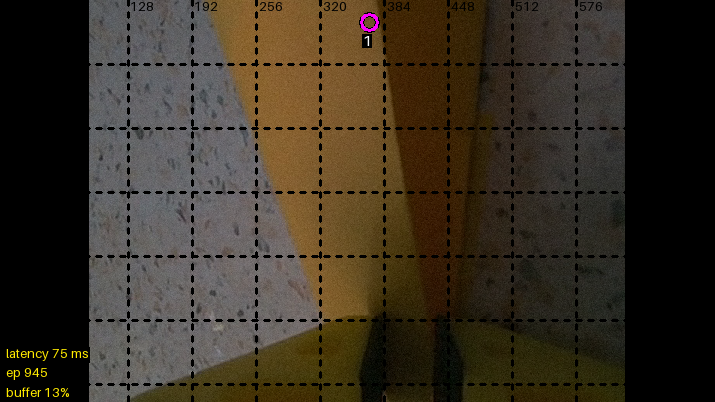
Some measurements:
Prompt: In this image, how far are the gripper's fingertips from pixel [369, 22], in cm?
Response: about 5.1 centimeters

